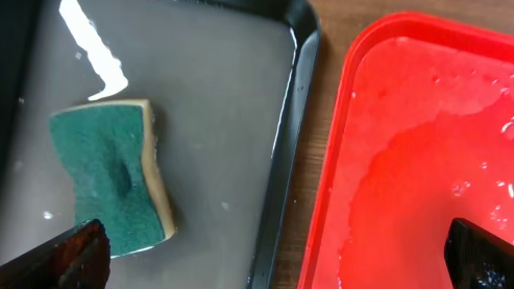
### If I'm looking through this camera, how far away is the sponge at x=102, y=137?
Approx. 19 cm.

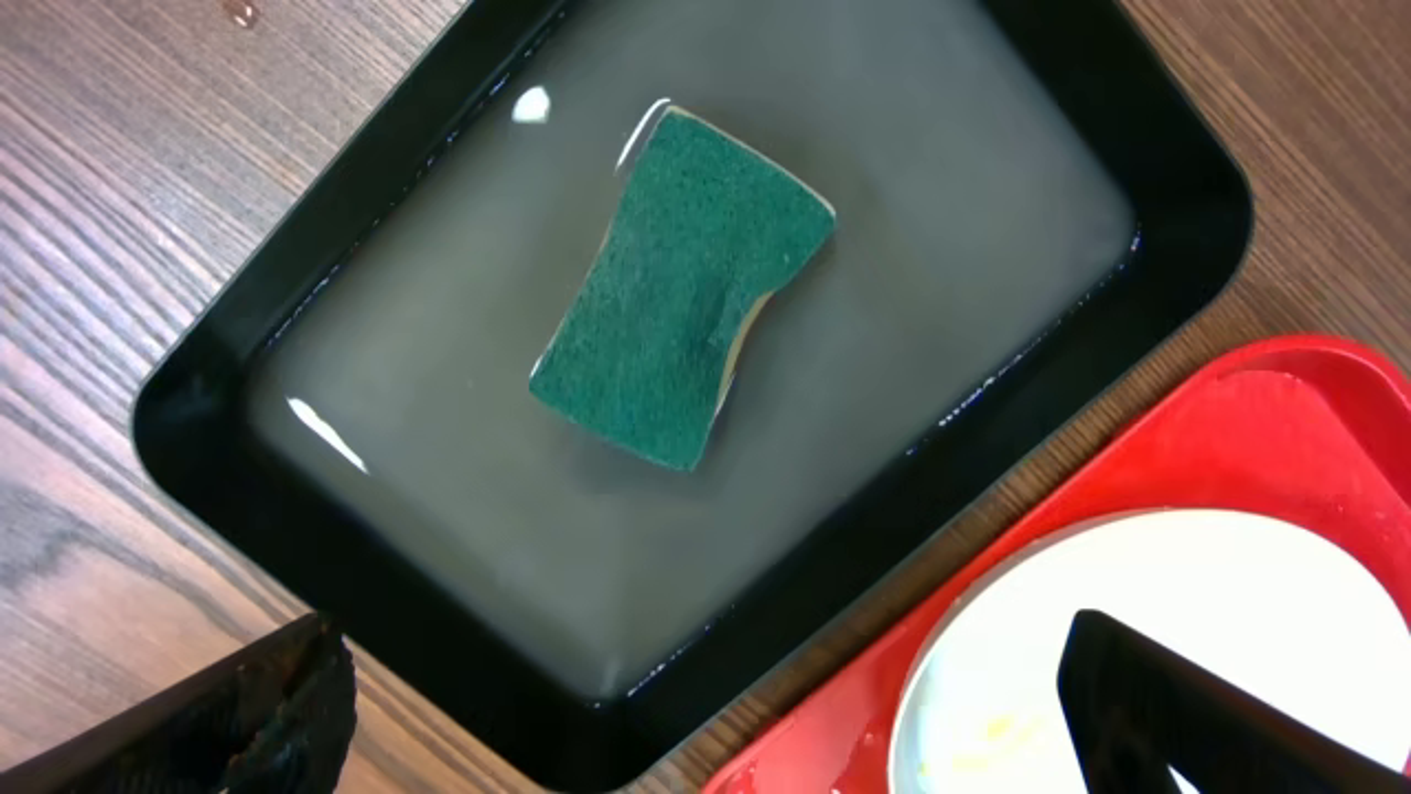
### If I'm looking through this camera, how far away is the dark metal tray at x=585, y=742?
Approx. 25 cm.

